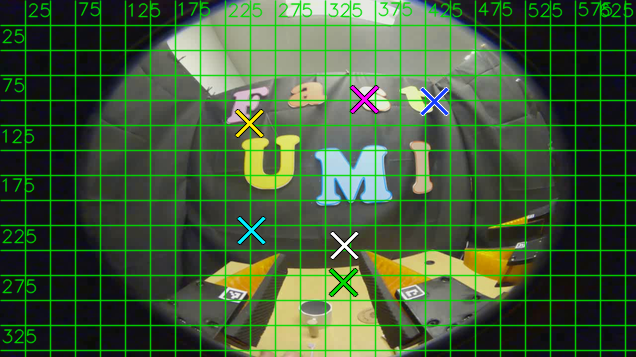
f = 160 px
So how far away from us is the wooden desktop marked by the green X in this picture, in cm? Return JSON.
{"result_cm": 50.7}

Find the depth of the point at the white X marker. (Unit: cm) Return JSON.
{"result_cm": 64.3}

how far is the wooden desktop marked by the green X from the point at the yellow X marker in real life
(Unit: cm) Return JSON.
{"result_cm": 92.2}

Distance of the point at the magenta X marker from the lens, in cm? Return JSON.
{"result_cm": 66.5}

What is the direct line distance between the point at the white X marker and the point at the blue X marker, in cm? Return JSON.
{"result_cm": 99.8}

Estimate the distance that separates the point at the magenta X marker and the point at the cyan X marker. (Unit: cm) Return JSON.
{"result_cm": 89.8}

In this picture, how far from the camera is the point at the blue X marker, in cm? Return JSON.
{"result_cm": 60.2}

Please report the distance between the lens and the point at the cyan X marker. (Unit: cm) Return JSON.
{"result_cm": 65.9}

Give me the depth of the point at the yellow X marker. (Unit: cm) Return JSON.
{"result_cm": 69.3}

